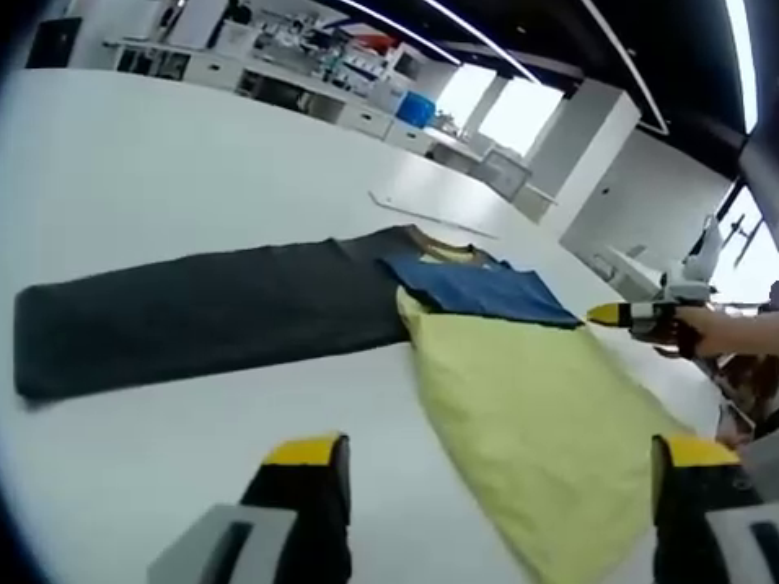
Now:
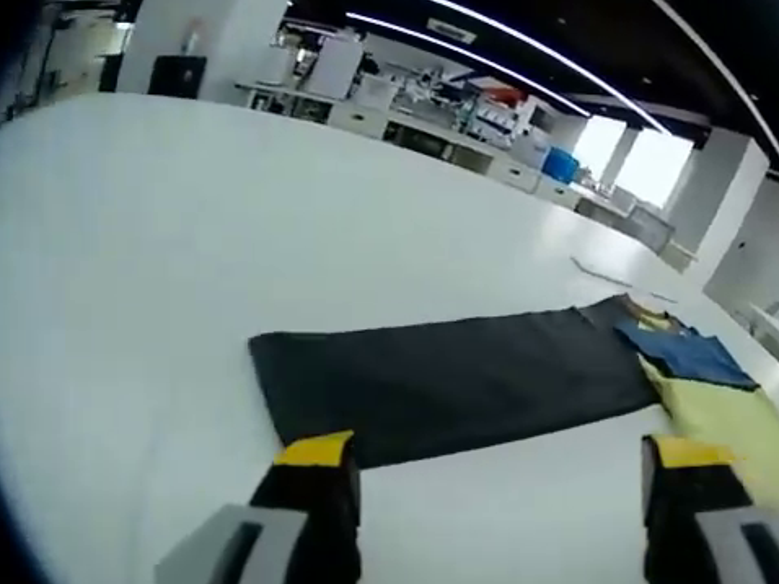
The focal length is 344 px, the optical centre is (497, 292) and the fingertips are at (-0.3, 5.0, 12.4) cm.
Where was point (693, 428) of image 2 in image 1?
[436, 365]
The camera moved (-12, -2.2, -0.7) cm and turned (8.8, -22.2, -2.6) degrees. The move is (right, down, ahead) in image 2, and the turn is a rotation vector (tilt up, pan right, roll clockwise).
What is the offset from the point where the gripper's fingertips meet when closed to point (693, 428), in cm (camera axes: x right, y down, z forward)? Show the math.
Same point in image 1: (436, 365)
Lens distortion: too large to triangulate
Depth: about 25.5 cm
Right of the camera: about 17.6 cm
Down from the camera: about 12.1 cm
From the fingertips = (right, down, depth) - fingertips = (17.6, 12.1, 25.5) - (-0.3, 5.0, 12.4) = (17.9, 7.1, 13.1) cm
Is that point where the fingertips would close? no
